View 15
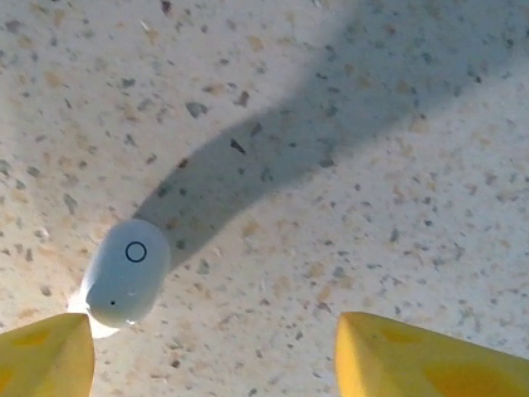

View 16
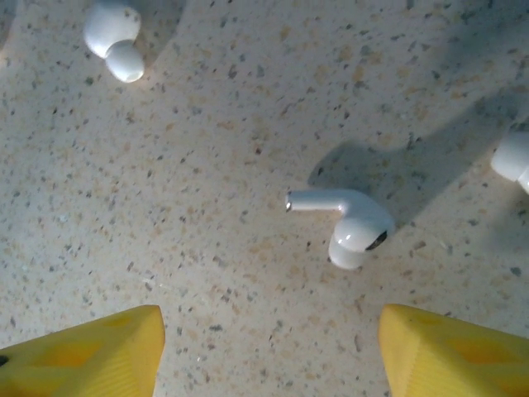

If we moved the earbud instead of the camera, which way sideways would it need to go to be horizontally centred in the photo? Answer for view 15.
Right

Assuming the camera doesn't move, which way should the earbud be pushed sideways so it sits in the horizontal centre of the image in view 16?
Right

